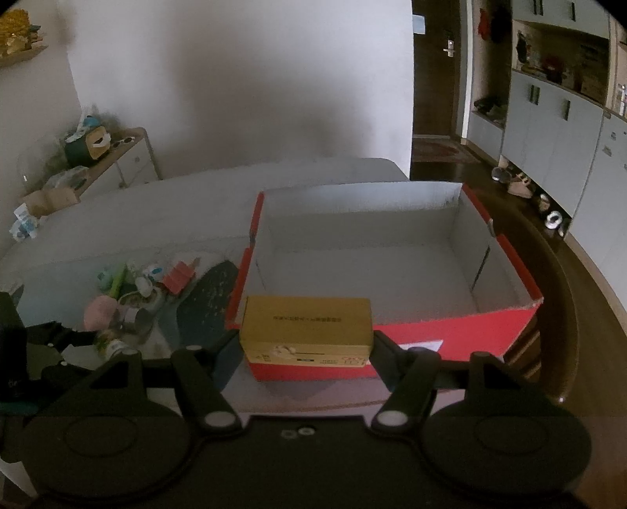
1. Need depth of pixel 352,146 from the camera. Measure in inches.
50.9
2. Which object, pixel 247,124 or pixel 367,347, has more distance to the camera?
pixel 247,124
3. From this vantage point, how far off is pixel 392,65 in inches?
39.8
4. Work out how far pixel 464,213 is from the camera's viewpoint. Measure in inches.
13.6
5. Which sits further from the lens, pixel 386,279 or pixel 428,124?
pixel 428,124
